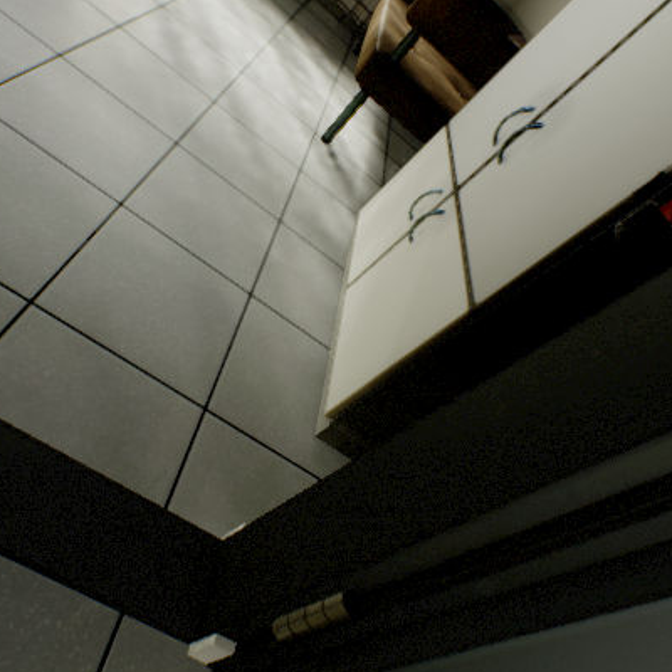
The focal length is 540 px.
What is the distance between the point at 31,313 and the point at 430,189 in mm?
1304

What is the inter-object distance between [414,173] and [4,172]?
1.42 metres

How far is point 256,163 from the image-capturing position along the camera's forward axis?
7.49 feet

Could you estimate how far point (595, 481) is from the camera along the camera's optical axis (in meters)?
0.61

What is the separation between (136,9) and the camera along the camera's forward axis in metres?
2.35

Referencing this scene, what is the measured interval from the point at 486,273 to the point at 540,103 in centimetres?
64

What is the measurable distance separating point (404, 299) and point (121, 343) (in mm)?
770

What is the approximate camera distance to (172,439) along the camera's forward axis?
1.30m

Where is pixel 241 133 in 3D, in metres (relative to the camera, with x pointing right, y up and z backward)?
(-0.43, 0.92, -2.34)

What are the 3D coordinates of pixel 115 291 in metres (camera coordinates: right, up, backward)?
(-0.60, 0.12, -1.41)

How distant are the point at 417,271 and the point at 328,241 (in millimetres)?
835

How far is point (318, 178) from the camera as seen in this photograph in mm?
2599

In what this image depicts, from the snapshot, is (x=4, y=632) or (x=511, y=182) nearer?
(x=4, y=632)

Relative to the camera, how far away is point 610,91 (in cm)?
127

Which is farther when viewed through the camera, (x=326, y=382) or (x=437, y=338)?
(x=326, y=382)

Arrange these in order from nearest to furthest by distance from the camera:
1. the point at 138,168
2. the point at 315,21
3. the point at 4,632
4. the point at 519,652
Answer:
the point at 519,652 < the point at 4,632 < the point at 138,168 < the point at 315,21

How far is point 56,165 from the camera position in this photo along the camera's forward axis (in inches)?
59.3

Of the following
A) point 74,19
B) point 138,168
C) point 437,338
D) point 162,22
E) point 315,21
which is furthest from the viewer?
point 315,21

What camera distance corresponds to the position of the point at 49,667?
916 millimetres

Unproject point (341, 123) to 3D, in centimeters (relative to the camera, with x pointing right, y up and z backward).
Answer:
(3, 115, -281)

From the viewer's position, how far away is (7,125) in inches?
57.6

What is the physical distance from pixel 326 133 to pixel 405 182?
37.8 inches

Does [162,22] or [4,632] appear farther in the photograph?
[162,22]
